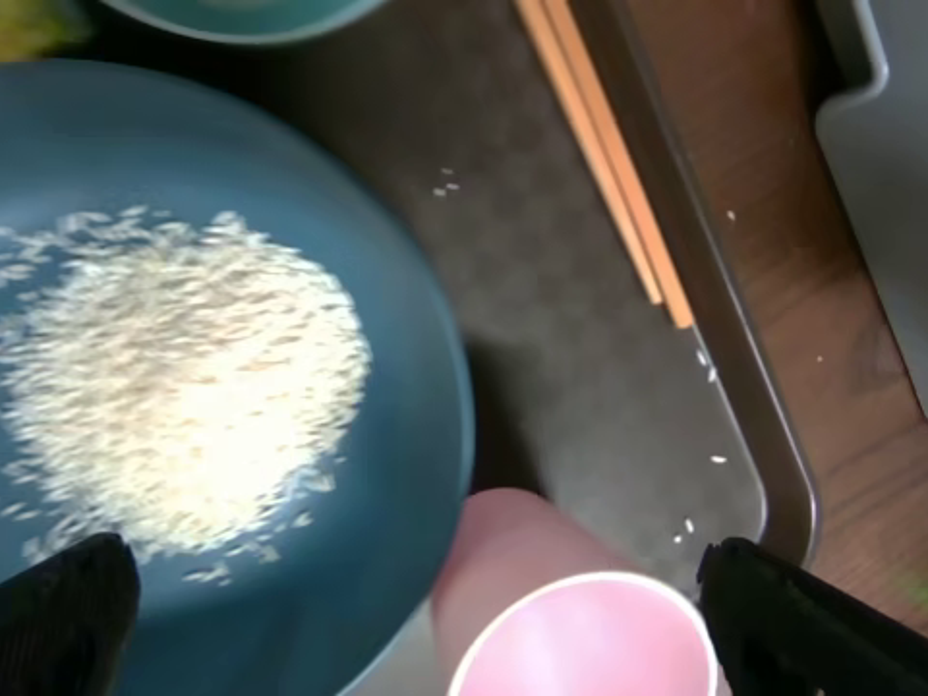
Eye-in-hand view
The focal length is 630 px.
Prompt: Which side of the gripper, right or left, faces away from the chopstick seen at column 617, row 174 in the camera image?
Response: Left

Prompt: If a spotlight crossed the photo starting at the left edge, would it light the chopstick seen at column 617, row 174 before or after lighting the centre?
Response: After

